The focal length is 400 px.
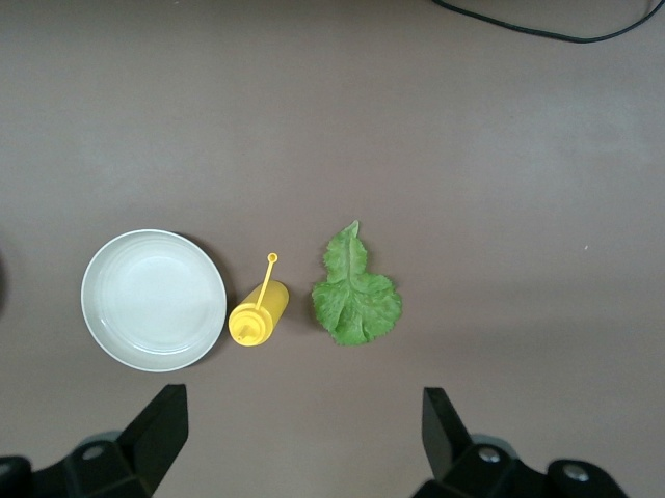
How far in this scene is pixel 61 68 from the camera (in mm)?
530

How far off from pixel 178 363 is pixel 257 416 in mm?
138

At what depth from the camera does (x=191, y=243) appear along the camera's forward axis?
1.742ft

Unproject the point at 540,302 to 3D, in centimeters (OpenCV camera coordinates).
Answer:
(28.8, 7.3, 56.1)

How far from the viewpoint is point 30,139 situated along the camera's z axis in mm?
541

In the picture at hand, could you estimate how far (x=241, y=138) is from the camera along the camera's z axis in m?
0.539

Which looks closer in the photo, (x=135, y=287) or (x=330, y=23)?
(x=330, y=23)

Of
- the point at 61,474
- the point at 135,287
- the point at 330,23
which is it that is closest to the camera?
the point at 61,474

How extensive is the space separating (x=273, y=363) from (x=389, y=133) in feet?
1.178

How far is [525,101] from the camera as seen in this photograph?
1.738ft

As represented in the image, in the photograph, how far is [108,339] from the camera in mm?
554

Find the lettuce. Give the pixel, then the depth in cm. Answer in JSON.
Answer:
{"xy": [356, 293], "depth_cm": 54.3}

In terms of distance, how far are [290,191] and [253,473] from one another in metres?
0.421

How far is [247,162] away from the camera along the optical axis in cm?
54.3

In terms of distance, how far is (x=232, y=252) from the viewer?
1.828ft

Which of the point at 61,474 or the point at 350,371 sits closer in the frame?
the point at 61,474

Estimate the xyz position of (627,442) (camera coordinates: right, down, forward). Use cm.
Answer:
(42.7, 28.1, 58.3)

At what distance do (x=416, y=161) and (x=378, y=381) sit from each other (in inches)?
12.36
